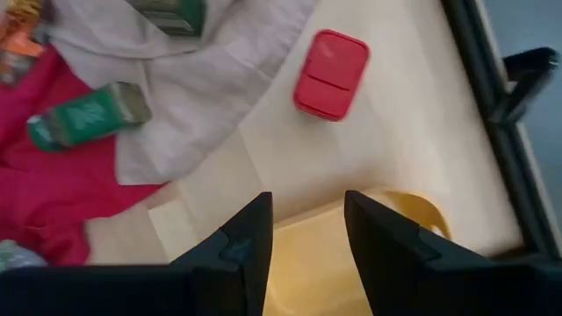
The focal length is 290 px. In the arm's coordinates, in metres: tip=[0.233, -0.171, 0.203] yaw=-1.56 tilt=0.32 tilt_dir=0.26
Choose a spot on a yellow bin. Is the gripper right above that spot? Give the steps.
Yellow bin: at (314, 288)
Going straight down, the gripper lands at: (305, 164)
Offset right in the picture ~ 0.011 m
Offset up in the picture ~ -0.149 m
Picture right, in the arm's axes = (cos(yaw), sin(yaw)) = (cos(-1.56), sin(-1.56)) = (0.011, -1.000)
Picture up, in the arm's axes = (-sin(yaw), cos(yaw)) = (1.000, 0.011)
Move = offset right * picture right + offset up * picture up = 0.011 * (0.011, -1.000) + (-0.149) * (1.000, 0.011) = (-0.149, -0.013) m
Goal = tip + move = (0.233, -0.171) + (-0.149, -0.013) = (0.084, -0.184) m
Length of the move = sqrt((-0.149)**2 + (-0.013)**2) = 0.150 m
Lined up (within 0.02 m)? 0.150 >= 0.02, so no
